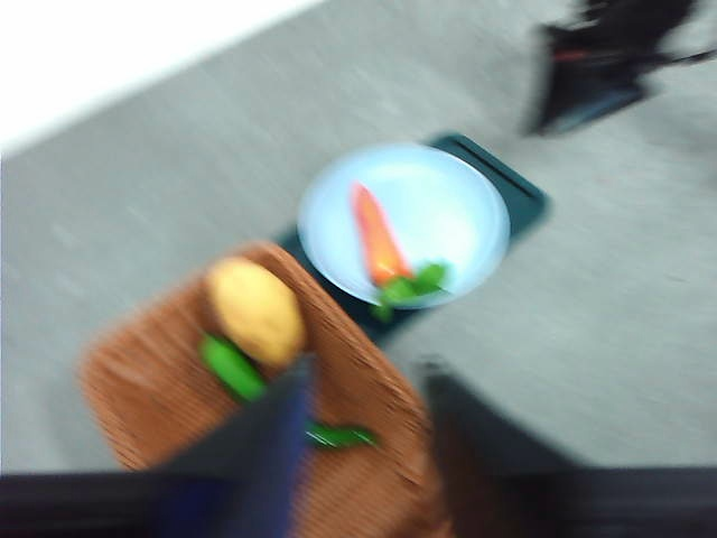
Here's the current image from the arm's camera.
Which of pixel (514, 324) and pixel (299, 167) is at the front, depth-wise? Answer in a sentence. For pixel (514, 324) versus pixel (299, 167), closer to the camera is pixel (514, 324).
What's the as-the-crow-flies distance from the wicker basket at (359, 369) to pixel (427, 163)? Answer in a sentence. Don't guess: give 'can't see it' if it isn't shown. The wicker basket at (359, 369) and pixel (427, 163) are 27.7 cm apart.
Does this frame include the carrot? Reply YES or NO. YES
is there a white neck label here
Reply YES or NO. NO
